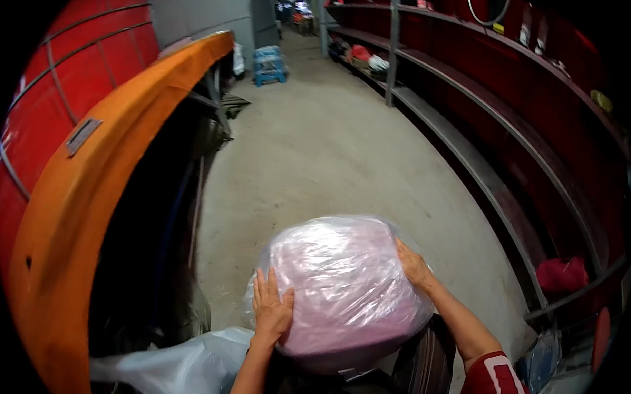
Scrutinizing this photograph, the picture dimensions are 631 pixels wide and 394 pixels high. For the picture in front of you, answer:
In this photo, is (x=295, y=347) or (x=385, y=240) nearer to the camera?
(x=295, y=347)

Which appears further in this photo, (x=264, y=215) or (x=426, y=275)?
(x=264, y=215)

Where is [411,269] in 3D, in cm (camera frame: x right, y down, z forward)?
(19.8, 14.7, 38.6)

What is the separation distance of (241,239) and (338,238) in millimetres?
761

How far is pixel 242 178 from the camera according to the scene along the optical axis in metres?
1.30

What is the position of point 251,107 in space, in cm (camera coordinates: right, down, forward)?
(-64.9, -91.0, 194.6)

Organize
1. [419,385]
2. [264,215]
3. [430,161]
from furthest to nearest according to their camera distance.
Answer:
[430,161]
[264,215]
[419,385]

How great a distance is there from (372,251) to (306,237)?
0.14 metres

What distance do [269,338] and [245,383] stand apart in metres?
0.10

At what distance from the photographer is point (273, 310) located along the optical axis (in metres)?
0.35

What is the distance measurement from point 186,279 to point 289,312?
0.77 m

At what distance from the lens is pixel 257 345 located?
301 mm

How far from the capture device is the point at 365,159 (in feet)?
4.44

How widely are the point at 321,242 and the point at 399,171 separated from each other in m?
1.04

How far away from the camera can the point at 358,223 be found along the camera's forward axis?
1.535 feet

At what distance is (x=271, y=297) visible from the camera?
370mm

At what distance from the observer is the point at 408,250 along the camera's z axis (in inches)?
16.77

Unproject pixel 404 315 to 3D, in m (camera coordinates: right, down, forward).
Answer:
(0.174, 0.229, 0.339)

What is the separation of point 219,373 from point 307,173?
1.11 metres

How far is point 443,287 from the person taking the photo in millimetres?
340

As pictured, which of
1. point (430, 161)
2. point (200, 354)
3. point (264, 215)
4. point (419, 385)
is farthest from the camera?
point (430, 161)

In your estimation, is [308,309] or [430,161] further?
[430,161]

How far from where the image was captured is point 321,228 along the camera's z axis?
1.473ft
